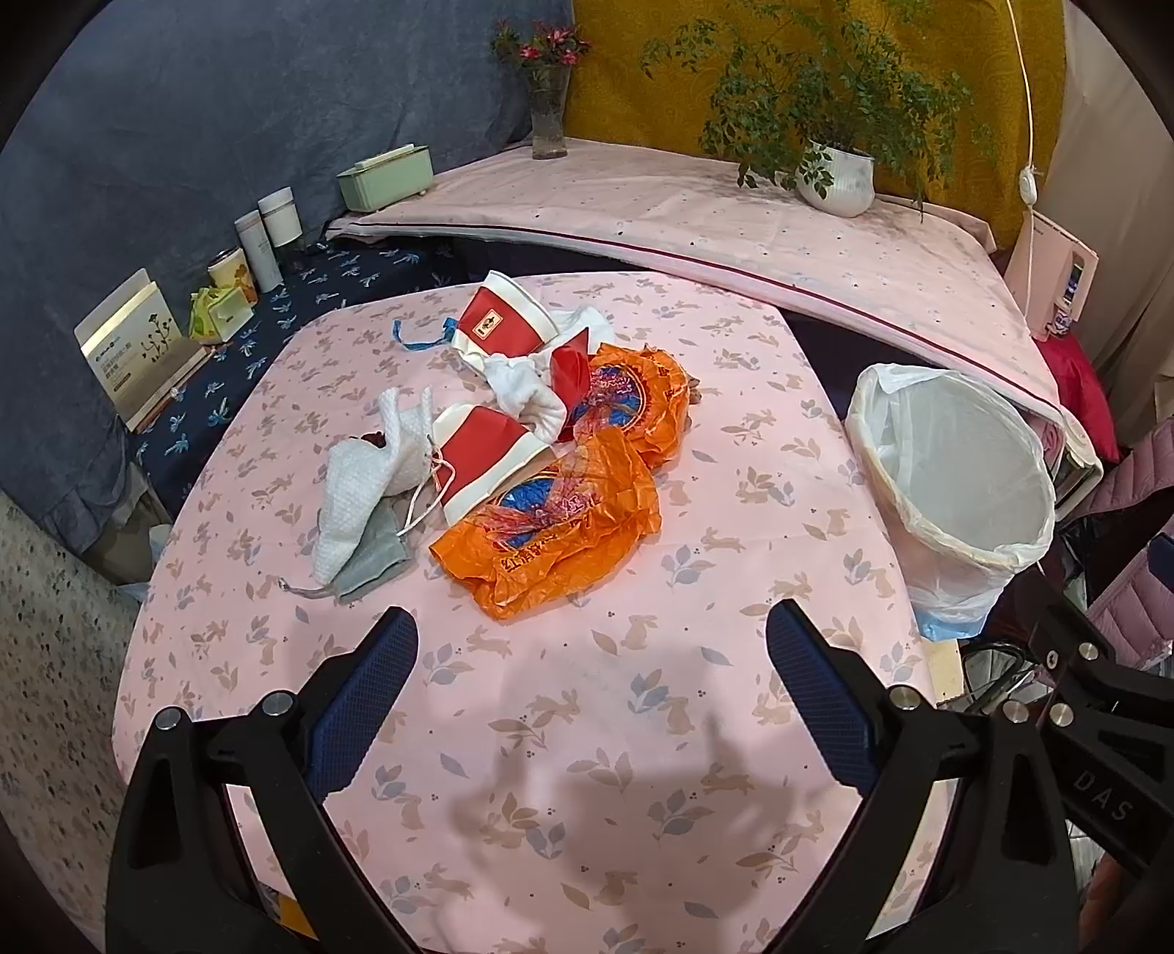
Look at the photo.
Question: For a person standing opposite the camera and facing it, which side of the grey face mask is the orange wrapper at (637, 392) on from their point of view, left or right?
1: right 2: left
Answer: 2

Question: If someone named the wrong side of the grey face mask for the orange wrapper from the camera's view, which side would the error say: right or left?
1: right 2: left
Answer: 2

